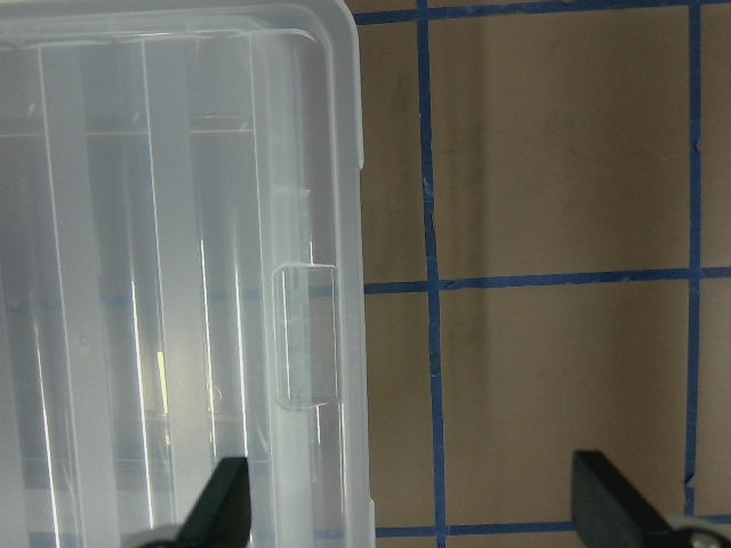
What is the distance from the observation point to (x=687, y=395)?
49.1 centimetres

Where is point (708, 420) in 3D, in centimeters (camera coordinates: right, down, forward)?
(31.8, 13.7, 49.3)

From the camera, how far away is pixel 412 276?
485 mm

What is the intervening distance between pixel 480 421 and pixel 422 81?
31.5 cm

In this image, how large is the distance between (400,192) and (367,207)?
33 millimetres

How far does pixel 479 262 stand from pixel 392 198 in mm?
98

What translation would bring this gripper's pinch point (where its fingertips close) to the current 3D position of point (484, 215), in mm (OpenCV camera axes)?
(93, -111, 317)

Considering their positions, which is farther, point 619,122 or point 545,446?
point 545,446

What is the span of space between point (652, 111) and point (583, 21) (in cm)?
9.9

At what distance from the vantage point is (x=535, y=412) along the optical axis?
49.6cm

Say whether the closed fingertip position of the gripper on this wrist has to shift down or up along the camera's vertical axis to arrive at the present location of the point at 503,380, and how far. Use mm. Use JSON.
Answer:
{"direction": "down", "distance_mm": 42}

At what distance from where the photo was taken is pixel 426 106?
46.8 centimetres

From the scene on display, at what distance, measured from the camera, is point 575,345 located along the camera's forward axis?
489 mm

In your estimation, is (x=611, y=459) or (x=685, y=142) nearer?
(x=685, y=142)

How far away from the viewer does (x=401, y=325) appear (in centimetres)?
49.0

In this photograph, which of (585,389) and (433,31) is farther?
(585,389)

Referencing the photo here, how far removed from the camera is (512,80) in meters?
0.46

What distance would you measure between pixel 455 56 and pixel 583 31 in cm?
11.2

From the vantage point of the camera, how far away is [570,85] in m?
0.46

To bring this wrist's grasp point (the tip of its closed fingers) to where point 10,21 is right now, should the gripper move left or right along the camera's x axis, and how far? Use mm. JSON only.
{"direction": "left", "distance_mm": 234}

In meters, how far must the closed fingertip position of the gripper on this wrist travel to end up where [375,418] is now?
0.35

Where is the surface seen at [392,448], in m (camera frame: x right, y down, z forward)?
(0.023, 0.165, 0.503)

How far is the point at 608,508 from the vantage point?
12.3 centimetres

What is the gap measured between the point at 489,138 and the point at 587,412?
0.27 metres

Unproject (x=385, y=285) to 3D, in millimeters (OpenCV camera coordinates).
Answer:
(16, 11, 486)
